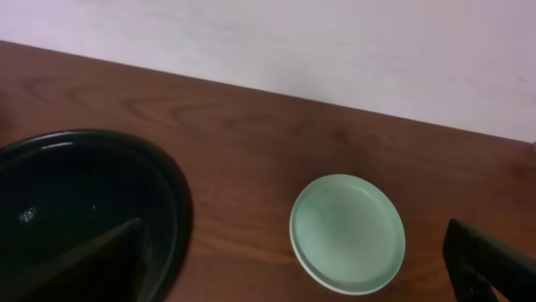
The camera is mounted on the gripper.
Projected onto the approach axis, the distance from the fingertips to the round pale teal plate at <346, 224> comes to 318 mm.
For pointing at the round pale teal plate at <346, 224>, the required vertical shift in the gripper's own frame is down.
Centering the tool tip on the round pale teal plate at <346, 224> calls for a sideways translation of 88 mm right.
